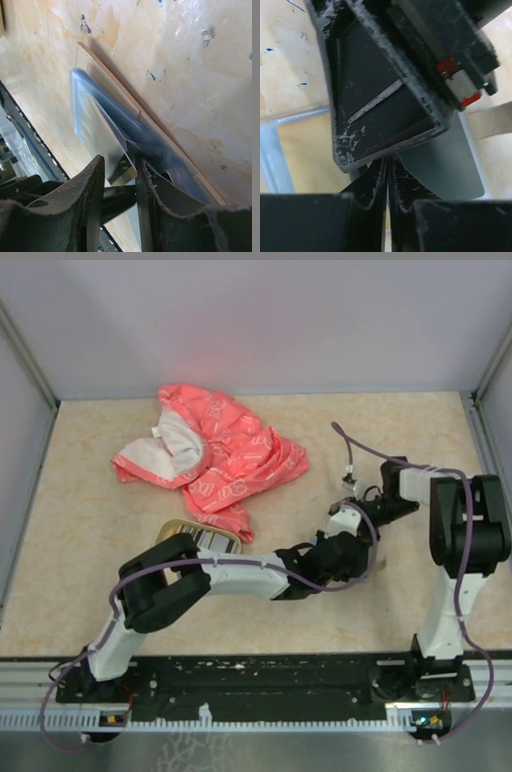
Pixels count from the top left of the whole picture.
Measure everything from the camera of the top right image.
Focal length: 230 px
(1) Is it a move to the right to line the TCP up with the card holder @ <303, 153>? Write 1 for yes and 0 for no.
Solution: 0
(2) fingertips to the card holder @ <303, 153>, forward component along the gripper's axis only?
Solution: 0.006 m.
